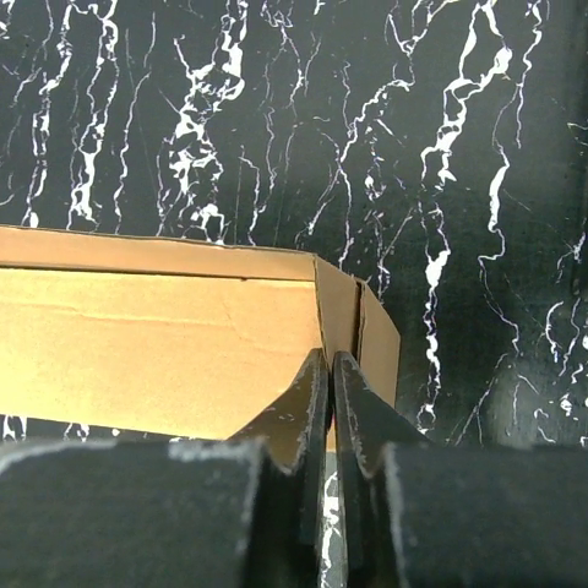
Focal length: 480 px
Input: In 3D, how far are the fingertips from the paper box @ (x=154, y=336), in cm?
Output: approx. 7.4 centimeters
